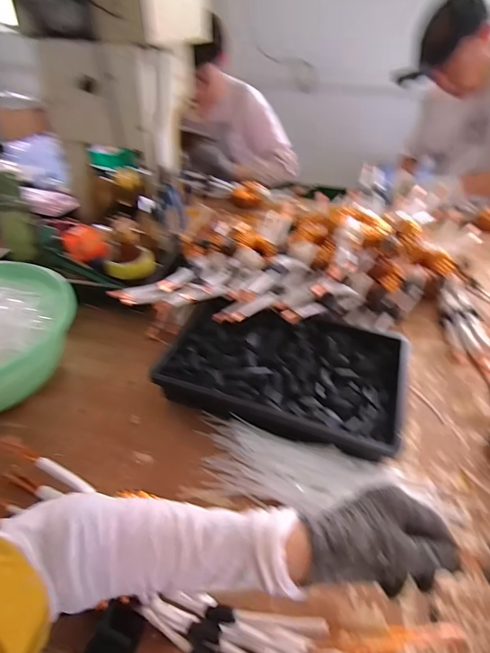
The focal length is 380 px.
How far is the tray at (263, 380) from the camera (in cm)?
61.9
